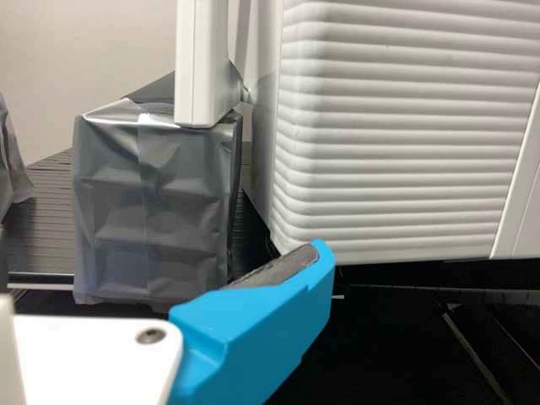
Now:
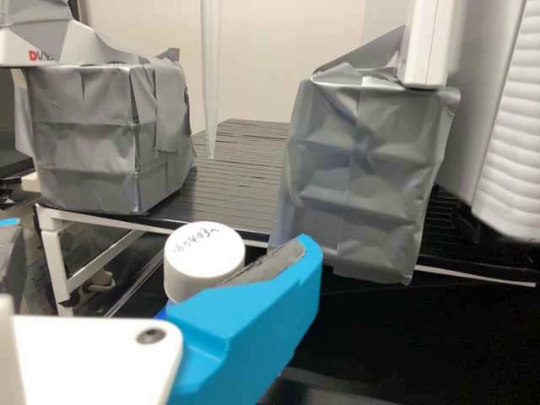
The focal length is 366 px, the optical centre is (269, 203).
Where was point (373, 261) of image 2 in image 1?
[185, 296]
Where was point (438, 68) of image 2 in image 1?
[201, 110]
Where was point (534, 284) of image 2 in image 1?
[343, 296]
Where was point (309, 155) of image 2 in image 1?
[98, 195]
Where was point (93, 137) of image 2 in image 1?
out of view
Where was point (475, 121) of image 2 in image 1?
[267, 153]
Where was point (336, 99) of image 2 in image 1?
[114, 136]
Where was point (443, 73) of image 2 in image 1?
[207, 114]
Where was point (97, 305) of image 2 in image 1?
out of view
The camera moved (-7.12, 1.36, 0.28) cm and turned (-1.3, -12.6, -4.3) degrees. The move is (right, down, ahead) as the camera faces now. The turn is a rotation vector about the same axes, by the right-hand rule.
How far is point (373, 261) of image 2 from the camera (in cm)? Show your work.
Same point in image 1: (185, 296)
Lens distortion: small
Corrected for the turn = (185, 296) rotated by (1.3, 12.6, 4.3) degrees = (261, 281)
Parallax in x = 261 - 373 = -112 px
Pixels from centre = 261 - 269 = -8 px
Depth = (focal length · move right - pixels from centre · move ahead) / parallax = (366 · (-7.12) - (-8) · 0.28) / (-112) = (-2605.92 - (-2.24)) / (-112) = -2603.68 / (-112) = 23.2 cm
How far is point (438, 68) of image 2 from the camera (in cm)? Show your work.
Same point in image 1: (201, 110)
Lens distortion: small
Corrected for the turn = (201, 110) rotated by (1.3, 12.6, 4.3) degrees = (289, 101)
Parallax in x = 289 - 438 = -149 px
Pixels from centre = 289 - 269 = 20 px
Depth = (focal length · move right - pixels from centre · move ahead) / parallax = (366 · (-7.12) - 20 · 0.28) / (-149) = (-2605.92 - 5.6) / (-149) = -2611.52 / (-149) = 17.5 cm
